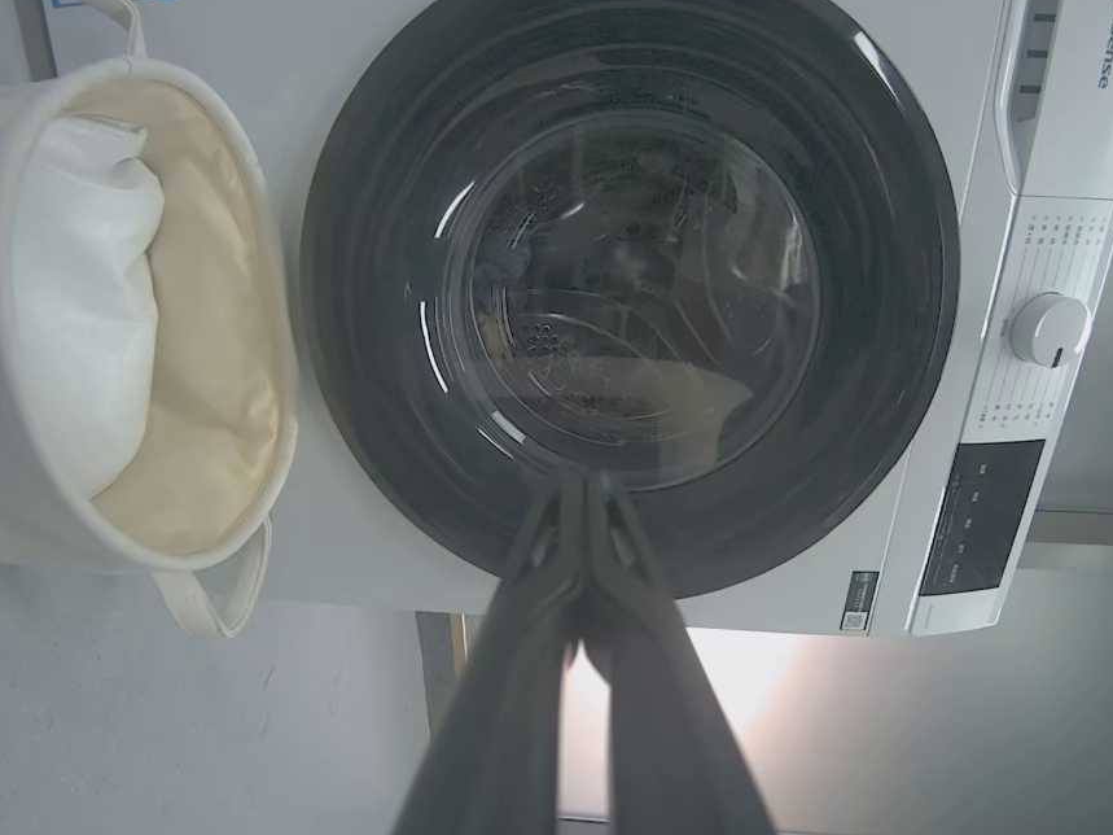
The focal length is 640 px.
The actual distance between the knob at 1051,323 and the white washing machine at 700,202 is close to 265 mm.
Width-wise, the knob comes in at 47 mm.
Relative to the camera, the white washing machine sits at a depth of 487 mm.
